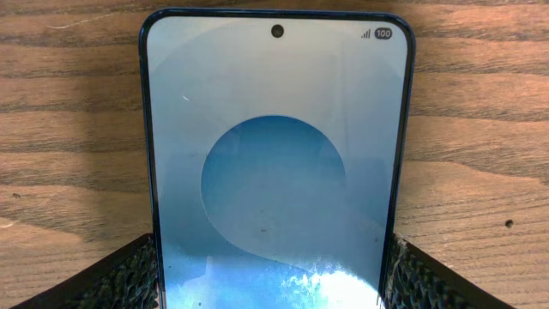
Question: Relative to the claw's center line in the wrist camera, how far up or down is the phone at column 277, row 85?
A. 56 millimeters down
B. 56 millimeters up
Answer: B

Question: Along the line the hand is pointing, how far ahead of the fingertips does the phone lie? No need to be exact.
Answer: 5 millimeters

